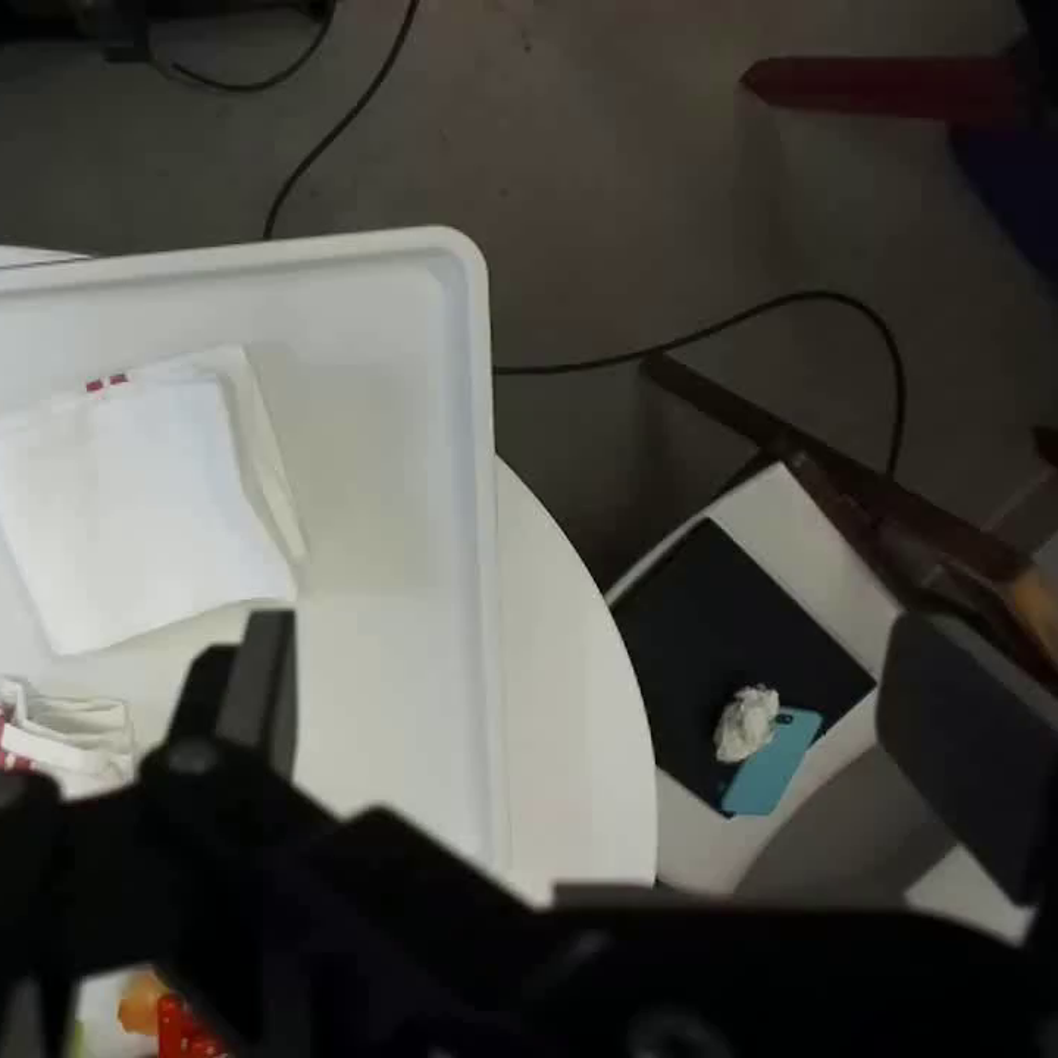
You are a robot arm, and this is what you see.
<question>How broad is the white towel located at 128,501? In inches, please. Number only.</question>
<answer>6.4</answer>
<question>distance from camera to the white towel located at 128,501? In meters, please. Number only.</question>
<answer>0.626</answer>
